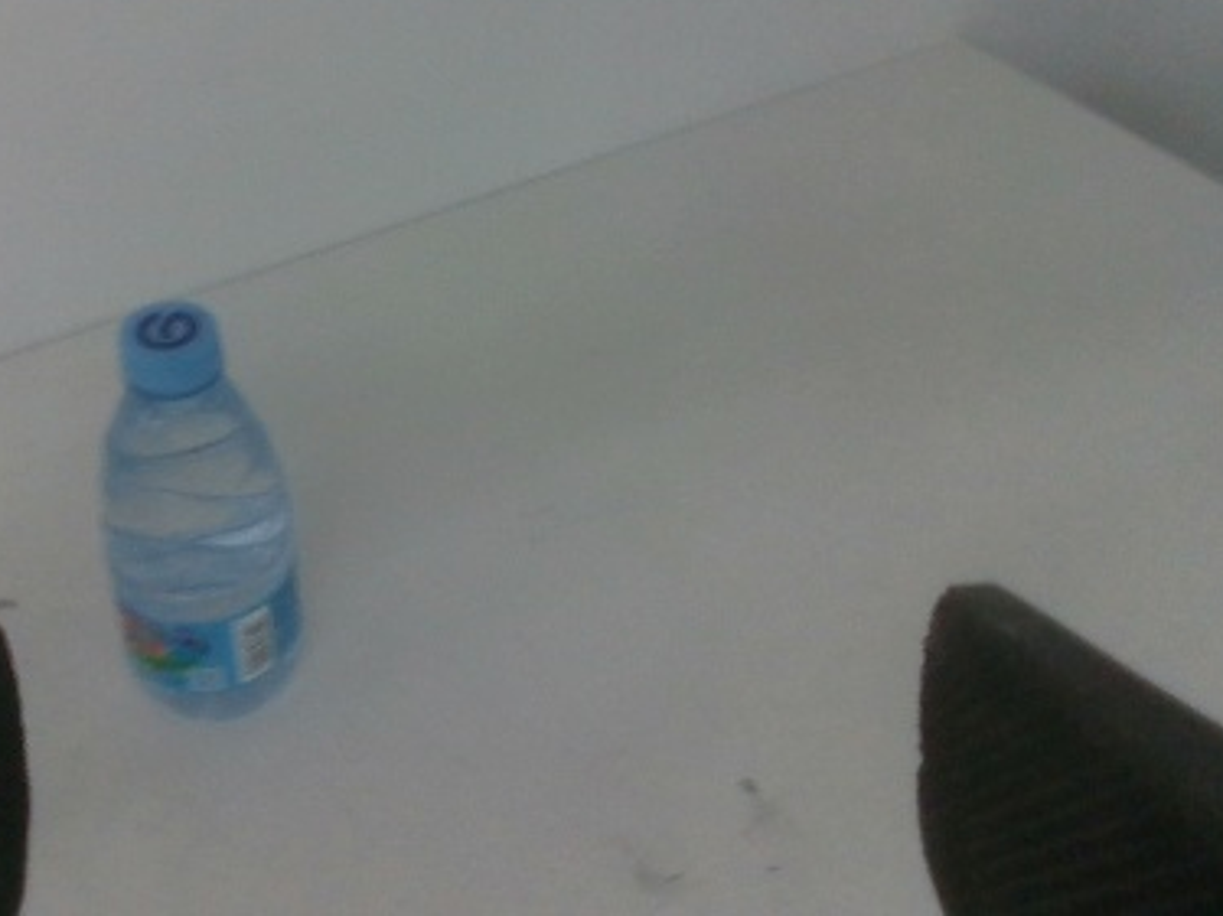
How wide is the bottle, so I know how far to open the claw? Approx. 2.3 inches
